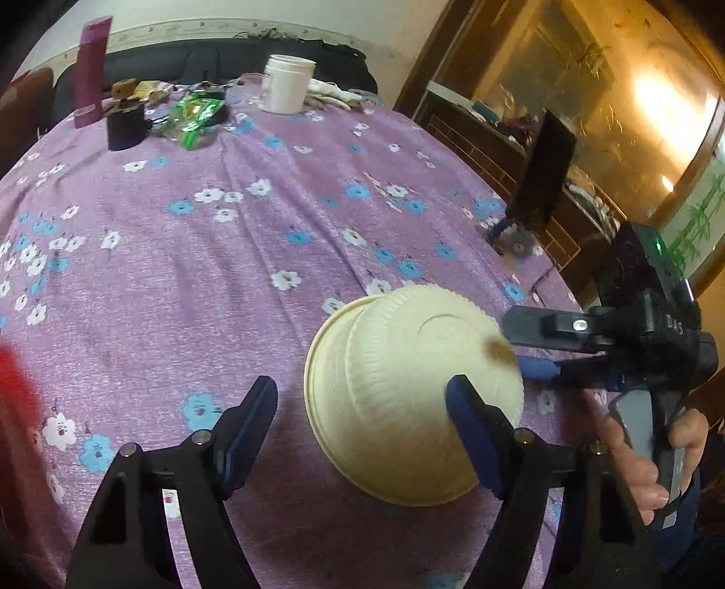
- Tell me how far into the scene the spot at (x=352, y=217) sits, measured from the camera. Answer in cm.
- Approx. 25.8 cm.
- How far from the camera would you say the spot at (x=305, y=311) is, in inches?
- Approx. 7.1 in.
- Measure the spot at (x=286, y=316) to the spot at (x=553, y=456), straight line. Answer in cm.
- Approx. 15.9 cm.
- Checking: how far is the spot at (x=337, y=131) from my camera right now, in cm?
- Approx. 38.7 cm.
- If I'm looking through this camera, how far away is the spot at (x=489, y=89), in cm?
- Approx. 104.5 cm.
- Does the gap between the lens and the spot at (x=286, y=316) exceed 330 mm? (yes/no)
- No.
